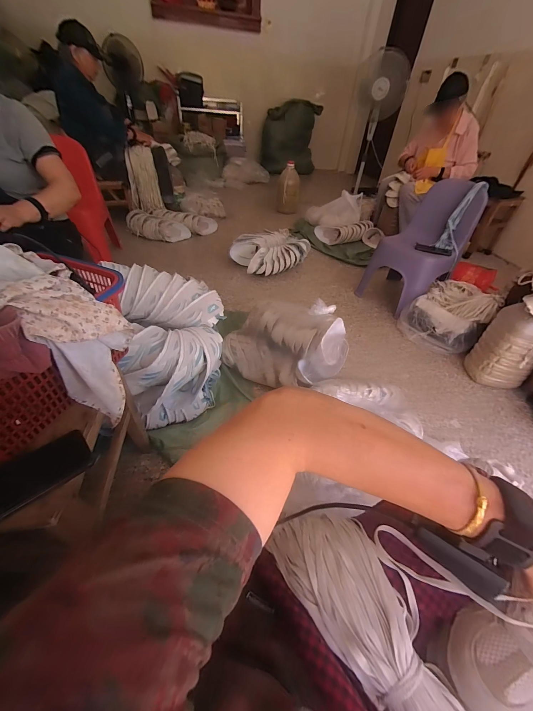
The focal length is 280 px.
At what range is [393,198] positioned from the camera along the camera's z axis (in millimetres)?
1938

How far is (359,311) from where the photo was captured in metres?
1.476

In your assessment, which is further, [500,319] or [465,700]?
[500,319]

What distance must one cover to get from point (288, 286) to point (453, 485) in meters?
1.504

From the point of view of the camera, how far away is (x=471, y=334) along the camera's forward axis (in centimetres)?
119.6

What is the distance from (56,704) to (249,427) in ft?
0.470

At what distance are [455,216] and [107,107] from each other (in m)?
2.211

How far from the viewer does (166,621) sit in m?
0.118

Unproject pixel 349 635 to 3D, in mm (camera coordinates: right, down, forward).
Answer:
(82, 279, 274)

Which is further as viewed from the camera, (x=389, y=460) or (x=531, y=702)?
(x=531, y=702)

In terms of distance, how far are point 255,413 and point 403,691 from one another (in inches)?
11.77

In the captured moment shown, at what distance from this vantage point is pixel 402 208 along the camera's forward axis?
1.918 meters

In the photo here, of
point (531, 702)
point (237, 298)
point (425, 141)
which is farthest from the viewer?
point (425, 141)

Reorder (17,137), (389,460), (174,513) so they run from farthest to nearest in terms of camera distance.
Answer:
(17,137)
(389,460)
(174,513)

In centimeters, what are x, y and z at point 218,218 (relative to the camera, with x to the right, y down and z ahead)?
(-40.5, -114.5, 230.4)

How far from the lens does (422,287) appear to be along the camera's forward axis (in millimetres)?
1330

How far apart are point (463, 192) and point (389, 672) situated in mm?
1653

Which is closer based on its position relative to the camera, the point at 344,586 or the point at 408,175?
the point at 344,586

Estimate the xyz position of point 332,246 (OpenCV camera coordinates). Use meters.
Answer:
(0.476, -0.788, 1.991)

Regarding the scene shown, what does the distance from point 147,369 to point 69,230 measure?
954 mm

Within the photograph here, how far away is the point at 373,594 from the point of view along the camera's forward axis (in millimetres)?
302

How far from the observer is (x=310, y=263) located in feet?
6.051

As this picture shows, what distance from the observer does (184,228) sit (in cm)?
197.6
